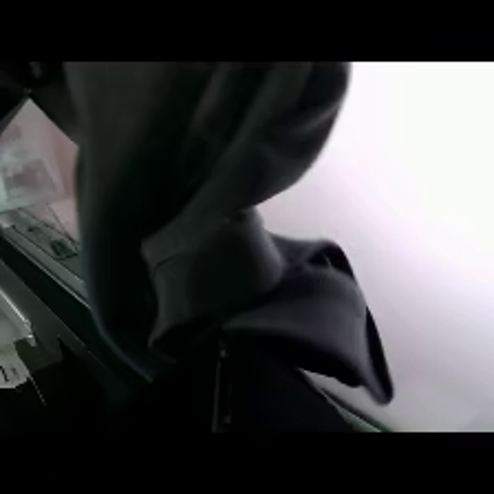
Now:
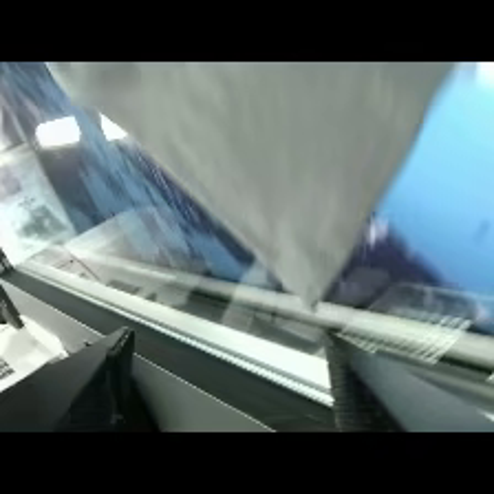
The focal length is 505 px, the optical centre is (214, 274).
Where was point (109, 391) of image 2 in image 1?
on the gripper
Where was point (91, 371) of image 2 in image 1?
on the gripper
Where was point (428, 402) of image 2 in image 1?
on the gripper
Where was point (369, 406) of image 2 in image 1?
on the gripper
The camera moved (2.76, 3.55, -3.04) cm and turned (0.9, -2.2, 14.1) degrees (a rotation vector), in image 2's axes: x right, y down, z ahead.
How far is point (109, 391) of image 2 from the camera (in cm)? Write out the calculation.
In image 1: it moves with the camera, so can't triangulate
Depth ≈ 14.5 cm
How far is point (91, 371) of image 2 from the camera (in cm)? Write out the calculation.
In image 1: it moves with the camera, so can't triangulate
Depth ≈ 13.0 cm
